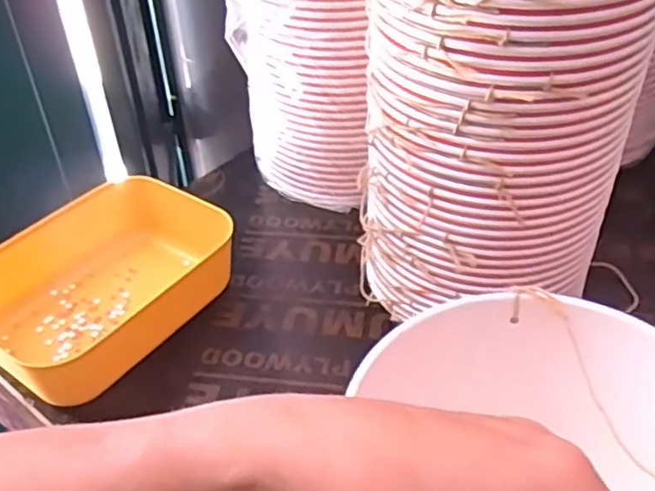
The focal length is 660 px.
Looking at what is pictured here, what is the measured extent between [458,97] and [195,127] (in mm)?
1322

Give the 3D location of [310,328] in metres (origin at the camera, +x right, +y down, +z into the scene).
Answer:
(-0.013, 0.064, 0.502)

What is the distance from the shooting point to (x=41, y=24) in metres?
0.654

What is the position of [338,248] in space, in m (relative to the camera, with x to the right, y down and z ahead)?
(0.009, 0.003, 0.570)

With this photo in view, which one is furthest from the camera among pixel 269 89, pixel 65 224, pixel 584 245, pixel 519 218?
pixel 269 89

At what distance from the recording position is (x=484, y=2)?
0.325m

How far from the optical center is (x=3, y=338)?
492mm

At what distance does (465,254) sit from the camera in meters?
0.421

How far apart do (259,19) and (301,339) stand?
264mm

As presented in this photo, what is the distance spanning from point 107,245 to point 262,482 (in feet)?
1.314

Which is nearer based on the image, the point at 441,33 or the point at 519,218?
the point at 441,33

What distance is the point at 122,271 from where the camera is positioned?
544mm

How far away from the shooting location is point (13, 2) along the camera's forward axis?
63.2cm

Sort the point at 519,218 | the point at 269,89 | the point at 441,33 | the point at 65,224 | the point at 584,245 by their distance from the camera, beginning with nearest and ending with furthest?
1. the point at 441,33
2. the point at 519,218
3. the point at 584,245
4. the point at 65,224
5. the point at 269,89

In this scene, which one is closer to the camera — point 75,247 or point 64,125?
point 75,247

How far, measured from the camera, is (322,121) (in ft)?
1.851

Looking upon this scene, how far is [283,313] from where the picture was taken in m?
0.513

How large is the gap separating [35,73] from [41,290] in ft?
0.924

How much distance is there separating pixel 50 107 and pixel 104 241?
0.247 metres

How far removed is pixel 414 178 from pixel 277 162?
9.27 inches

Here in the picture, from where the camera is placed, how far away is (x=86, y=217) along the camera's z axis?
1.760 feet

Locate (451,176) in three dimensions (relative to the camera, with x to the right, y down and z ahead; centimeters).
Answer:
(7.4, -4.1, 40.0)

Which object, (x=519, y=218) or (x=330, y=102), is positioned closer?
(x=519, y=218)
